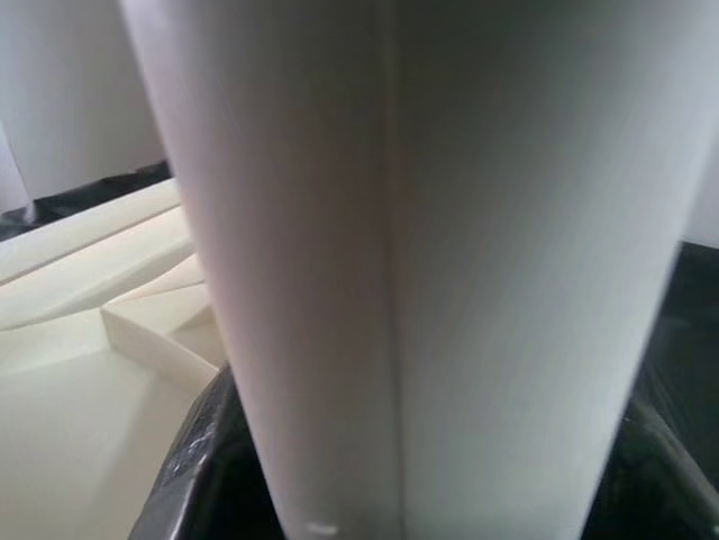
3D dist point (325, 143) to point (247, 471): 0.045 m.
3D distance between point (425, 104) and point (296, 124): 0.012 m.
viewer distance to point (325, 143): 0.043 m.
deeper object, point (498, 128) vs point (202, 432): Point (202, 432).
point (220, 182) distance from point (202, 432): 0.034 m.
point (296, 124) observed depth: 0.043 m.
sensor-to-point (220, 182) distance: 0.050 m.
